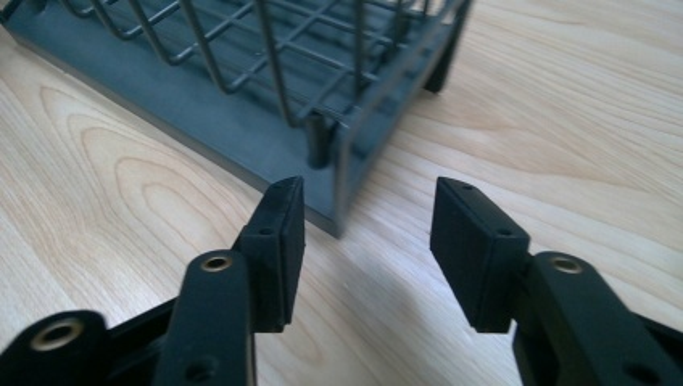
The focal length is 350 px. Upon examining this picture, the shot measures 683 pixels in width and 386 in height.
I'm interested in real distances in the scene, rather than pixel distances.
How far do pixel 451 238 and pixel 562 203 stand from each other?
0.268 ft

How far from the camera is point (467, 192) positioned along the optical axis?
0.296 feet

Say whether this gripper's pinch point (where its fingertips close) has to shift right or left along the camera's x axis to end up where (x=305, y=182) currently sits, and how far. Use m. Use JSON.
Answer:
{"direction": "left", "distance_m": 0.021}

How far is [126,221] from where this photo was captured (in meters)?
0.145

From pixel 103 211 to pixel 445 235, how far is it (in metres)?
0.140

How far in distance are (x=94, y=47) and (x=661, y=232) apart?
0.867 feet

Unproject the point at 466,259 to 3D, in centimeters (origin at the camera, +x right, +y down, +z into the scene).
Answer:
(2.9, 1.6, 8.2)

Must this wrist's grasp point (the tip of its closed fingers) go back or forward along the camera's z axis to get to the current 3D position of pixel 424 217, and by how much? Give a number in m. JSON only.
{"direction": "forward", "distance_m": 0.028}

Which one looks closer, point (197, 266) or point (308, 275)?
point (197, 266)

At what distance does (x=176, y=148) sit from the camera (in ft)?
0.534

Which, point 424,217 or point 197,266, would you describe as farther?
point 424,217

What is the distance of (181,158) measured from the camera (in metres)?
0.160

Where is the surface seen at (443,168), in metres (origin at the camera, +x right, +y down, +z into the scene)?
(0.045, -0.011, 0.152)

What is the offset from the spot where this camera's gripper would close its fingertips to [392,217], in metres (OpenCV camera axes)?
(0.012, 0.004, 0.028)

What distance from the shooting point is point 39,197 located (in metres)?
0.153

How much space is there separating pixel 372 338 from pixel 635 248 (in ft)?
0.347

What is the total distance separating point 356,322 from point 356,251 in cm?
2.6

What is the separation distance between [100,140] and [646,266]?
237 millimetres

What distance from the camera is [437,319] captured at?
0.121 meters

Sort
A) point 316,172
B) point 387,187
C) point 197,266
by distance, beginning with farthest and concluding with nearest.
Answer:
point 387,187, point 316,172, point 197,266

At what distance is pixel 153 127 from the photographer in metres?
0.170

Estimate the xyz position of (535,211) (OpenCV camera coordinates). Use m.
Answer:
(0.079, 0.008, 0.141)

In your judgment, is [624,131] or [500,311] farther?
[624,131]

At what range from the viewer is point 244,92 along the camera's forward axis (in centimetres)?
14.7

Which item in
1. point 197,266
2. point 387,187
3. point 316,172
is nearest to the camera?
point 197,266

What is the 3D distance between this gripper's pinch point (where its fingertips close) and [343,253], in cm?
2.8

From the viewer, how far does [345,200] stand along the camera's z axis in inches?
4.54
